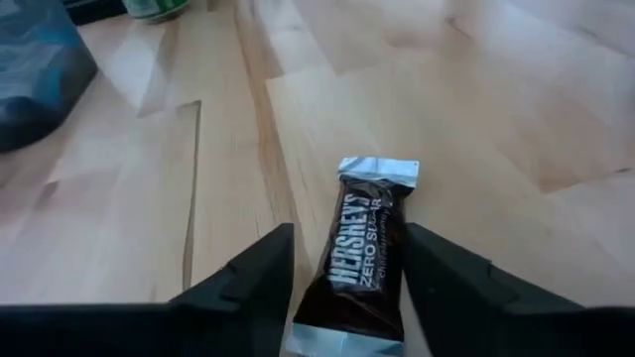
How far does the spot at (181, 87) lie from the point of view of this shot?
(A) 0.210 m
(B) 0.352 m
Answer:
(A)
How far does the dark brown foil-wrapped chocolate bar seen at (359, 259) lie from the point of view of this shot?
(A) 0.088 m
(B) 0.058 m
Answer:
(A)
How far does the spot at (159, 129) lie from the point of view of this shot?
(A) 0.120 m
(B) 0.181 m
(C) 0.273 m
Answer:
(B)
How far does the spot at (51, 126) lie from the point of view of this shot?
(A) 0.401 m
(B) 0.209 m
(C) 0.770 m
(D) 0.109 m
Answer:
(B)
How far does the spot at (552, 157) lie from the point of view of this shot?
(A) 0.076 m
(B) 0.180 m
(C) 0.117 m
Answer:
(C)
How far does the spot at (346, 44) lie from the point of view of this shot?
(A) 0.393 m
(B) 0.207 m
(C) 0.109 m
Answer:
(B)
